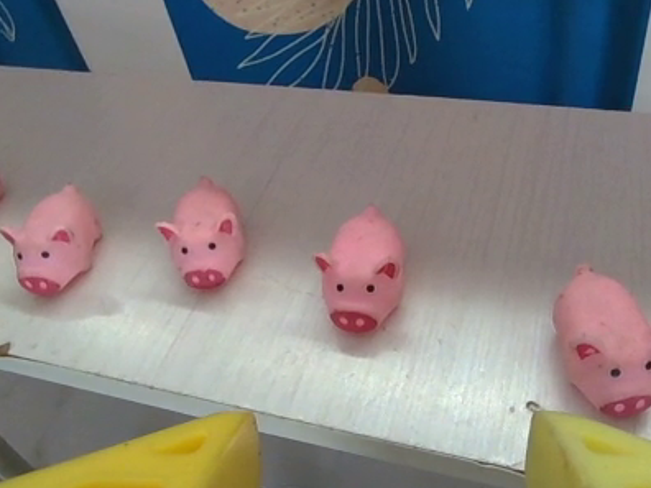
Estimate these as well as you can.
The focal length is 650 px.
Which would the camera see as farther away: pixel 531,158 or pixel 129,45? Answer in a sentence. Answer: Pixel 129,45, it's more distant.
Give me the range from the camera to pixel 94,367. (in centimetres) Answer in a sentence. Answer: It's about 26.4 cm away.
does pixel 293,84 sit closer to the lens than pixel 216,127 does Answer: nope
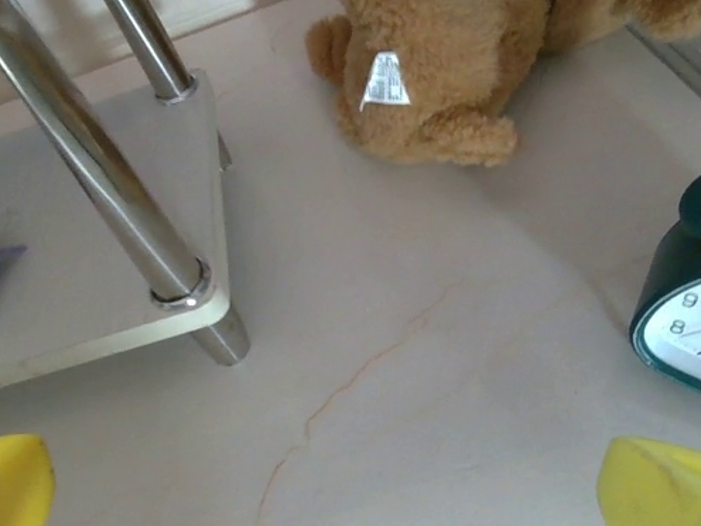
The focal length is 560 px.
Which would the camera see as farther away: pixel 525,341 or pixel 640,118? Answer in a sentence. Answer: Pixel 640,118, it's more distant.
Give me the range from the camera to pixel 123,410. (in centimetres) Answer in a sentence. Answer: It's about 29.8 cm away.
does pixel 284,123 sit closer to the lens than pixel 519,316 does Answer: nope
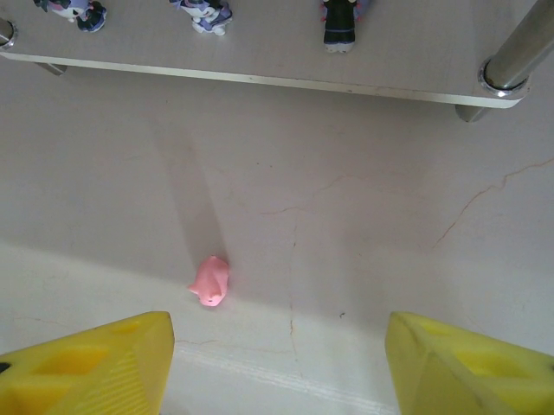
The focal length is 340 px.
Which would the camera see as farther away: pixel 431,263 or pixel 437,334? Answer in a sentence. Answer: Pixel 431,263, it's more distant.
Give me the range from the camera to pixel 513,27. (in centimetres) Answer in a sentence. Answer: It's about 23.6 cm away.
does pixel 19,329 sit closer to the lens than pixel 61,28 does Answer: nope
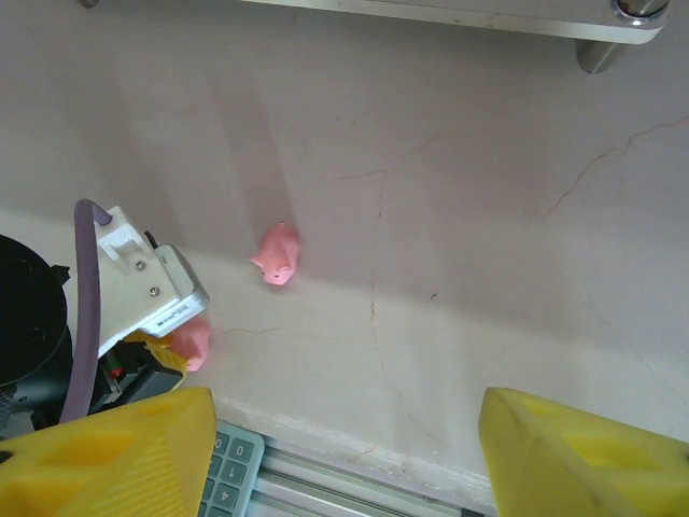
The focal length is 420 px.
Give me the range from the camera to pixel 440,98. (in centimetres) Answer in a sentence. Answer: It's about 33.5 cm away.
